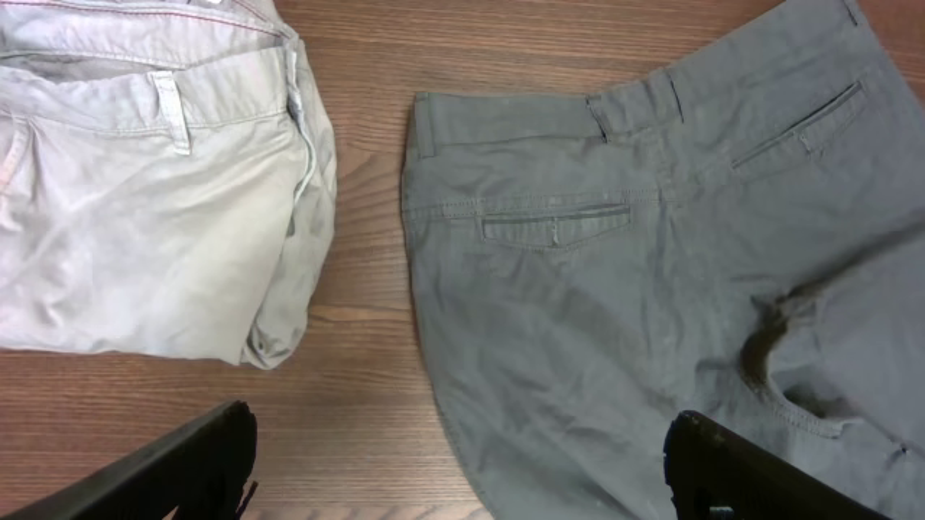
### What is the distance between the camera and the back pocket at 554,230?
39.4 cm from the camera.

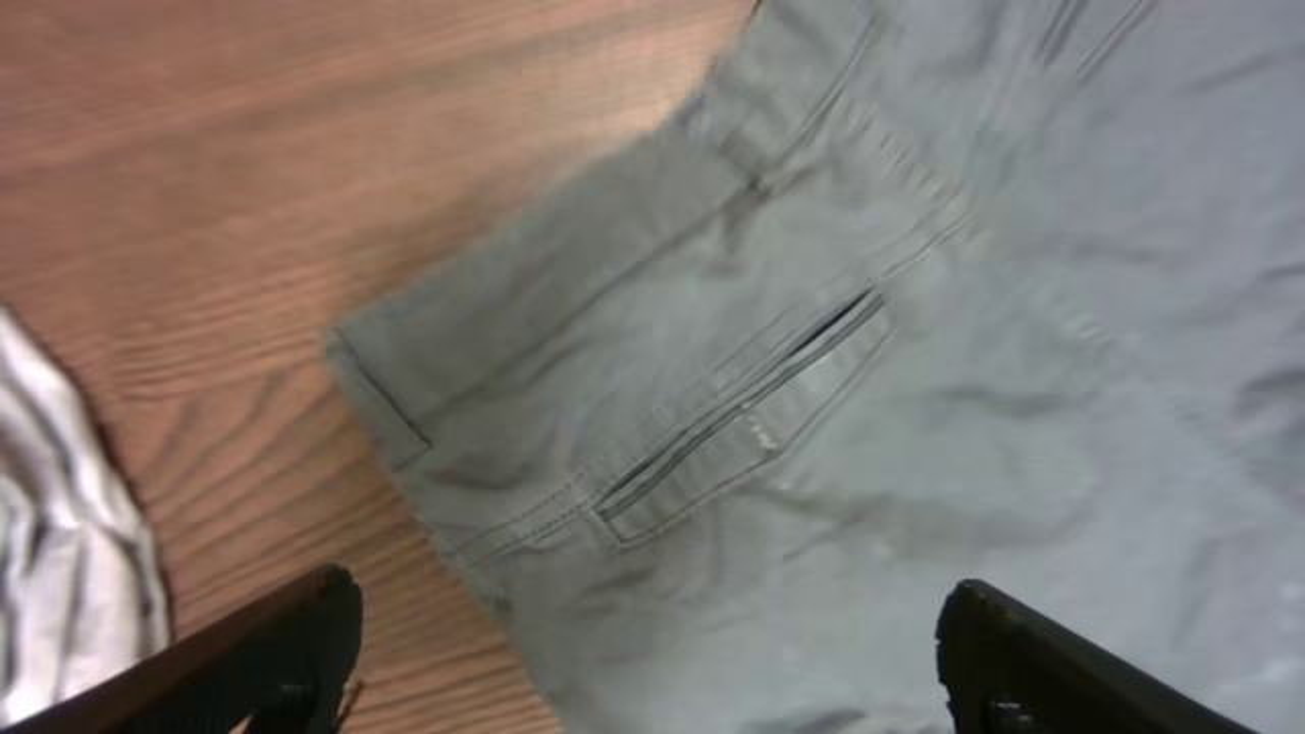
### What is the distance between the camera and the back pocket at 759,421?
26.1 cm from the camera.

